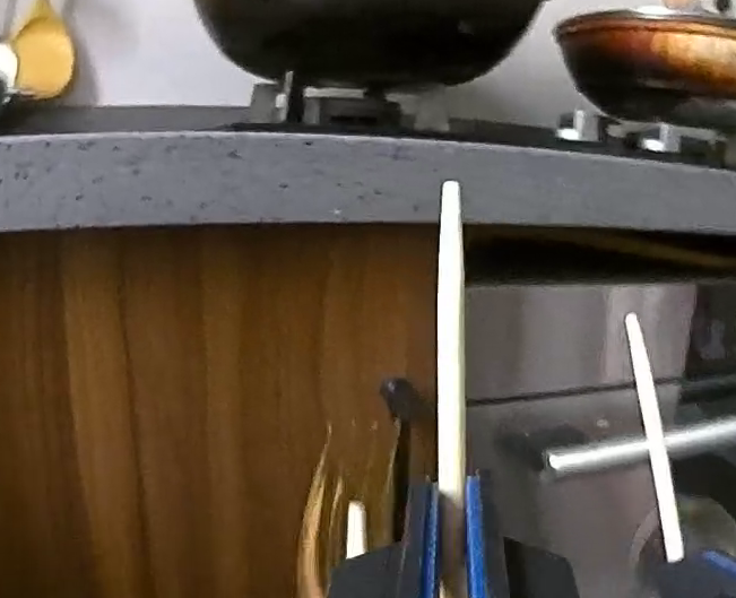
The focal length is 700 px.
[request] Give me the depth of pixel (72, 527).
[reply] ~36cm.
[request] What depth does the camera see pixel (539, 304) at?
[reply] ~43cm.
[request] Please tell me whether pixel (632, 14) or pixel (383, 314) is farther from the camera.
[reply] Pixel (632, 14).
